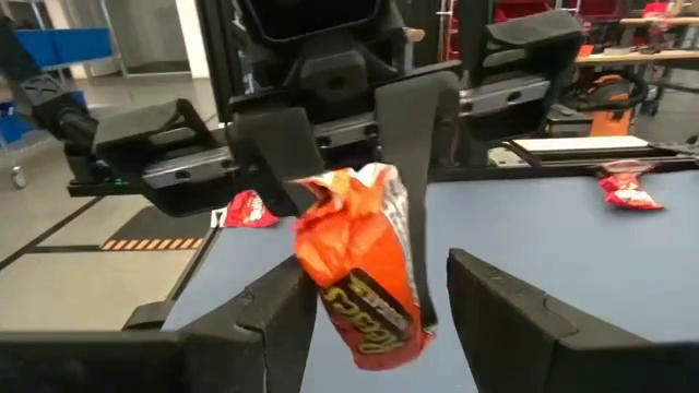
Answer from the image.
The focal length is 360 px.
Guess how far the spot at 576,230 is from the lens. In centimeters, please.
approximately 41.3 cm
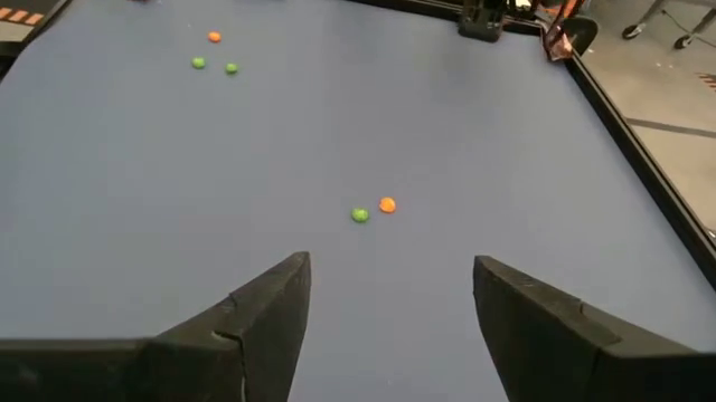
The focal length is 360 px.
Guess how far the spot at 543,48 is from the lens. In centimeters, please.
approximately 63.3 cm
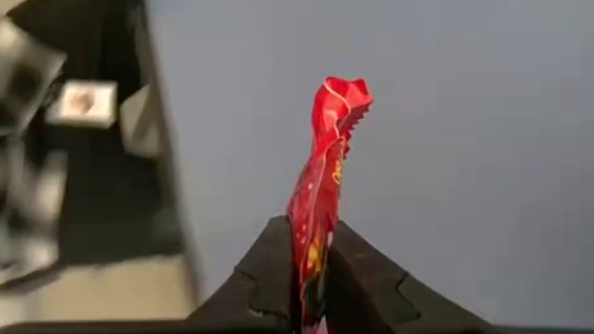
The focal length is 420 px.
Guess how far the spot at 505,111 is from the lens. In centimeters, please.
approximately 25.5 cm
